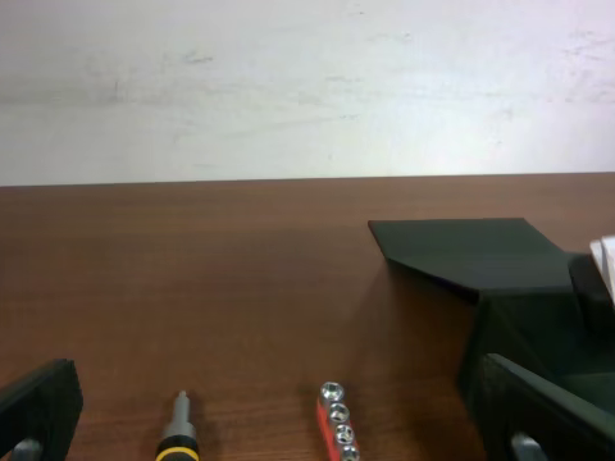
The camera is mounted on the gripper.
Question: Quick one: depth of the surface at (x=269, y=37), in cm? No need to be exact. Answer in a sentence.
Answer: The surface at (x=269, y=37) sits 56 cm from the camera.

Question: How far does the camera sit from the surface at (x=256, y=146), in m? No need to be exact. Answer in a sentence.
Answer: In this image, the depth of the surface at (x=256, y=146) is roughly 0.63 m.

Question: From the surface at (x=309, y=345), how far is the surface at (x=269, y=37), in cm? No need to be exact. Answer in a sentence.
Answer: The Euclidean distance from the surface at (x=309, y=345) to the surface at (x=269, y=37) measures 41 cm.

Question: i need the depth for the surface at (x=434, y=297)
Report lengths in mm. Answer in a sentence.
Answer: From where the picture was taken, the surface at (x=434, y=297) is about 415 mm away.

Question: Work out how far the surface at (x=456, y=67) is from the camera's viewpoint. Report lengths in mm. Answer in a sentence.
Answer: Seen from the camera, the surface at (x=456, y=67) lies at a depth of 612 mm.

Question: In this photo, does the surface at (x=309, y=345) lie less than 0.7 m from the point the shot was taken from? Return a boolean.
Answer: true

